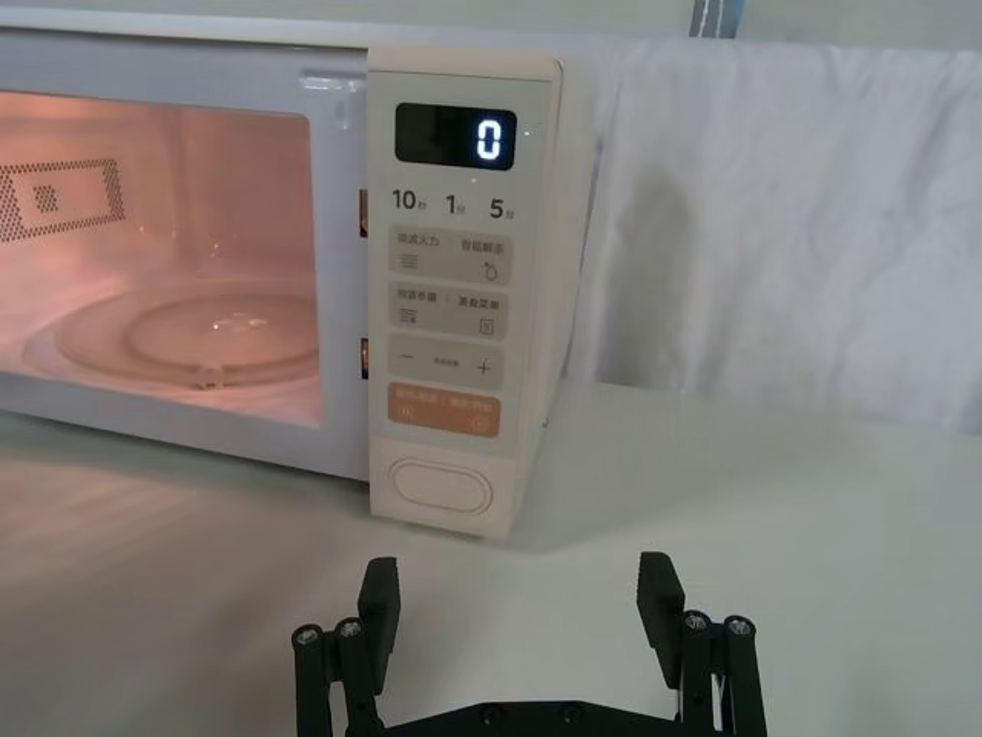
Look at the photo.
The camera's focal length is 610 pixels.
**Question:** Length of the black display (longest side)?
A) 1.7cm
B) 2.9cm
C) 9.0cm
D) 5.1cm
**Answer:** D)

**Question:** The orange key — real length?
A) 3.7cm
B) 5.8cm
C) 2.3cm
**Answer:** B)

**Question:** Next: overall length of the wide cream button.
A) 10.7cm
B) 5.8cm
C) 19.9cm
D) 37.1cm
**Answer:** B)

**Question:** Depth-wise, the wide cream button or the black display: which comes first?
A) the black display
B) the wide cream button
**Answer:** A)

